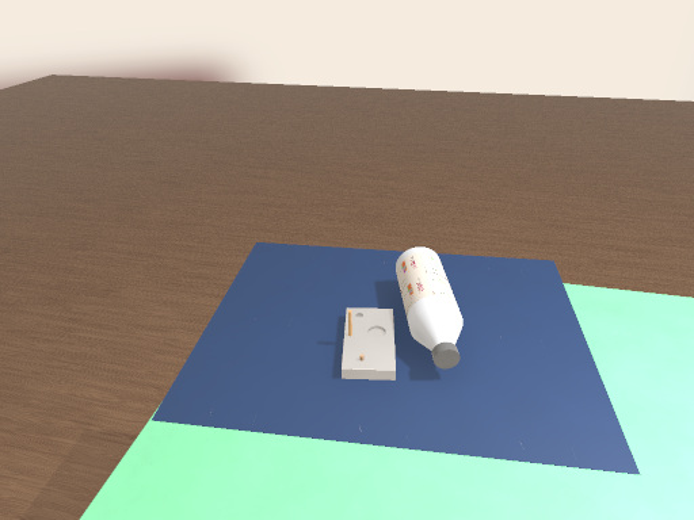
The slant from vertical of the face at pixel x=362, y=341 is 89°.
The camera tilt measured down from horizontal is 32°.
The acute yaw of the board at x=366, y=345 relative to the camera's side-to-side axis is 87°.
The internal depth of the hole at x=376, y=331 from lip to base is 0.4 centimeters.
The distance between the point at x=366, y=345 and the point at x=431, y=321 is 8.6 centimeters.
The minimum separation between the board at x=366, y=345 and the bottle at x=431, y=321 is 1.6 centimeters.
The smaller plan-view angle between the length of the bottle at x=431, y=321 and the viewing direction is 2°.
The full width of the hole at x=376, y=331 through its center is 2.3 centimeters.
